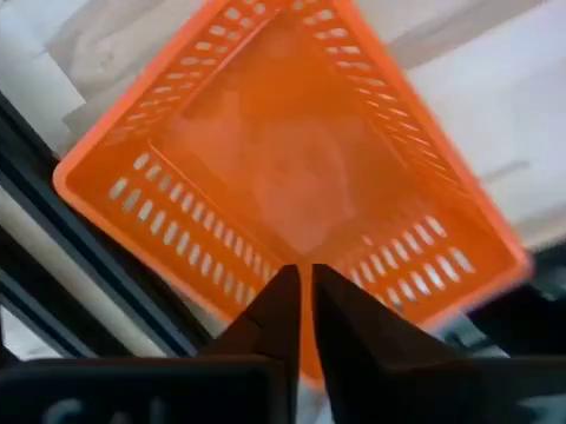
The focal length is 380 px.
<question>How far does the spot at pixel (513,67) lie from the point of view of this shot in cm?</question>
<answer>18.0</answer>
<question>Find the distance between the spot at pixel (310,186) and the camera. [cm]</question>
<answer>20.5</answer>
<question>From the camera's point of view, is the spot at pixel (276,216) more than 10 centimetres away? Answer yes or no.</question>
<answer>yes</answer>
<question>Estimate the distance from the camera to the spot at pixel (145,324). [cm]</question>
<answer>23.9</answer>
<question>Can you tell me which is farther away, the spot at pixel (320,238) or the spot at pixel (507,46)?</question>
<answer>spot at pixel (320,238)</answer>
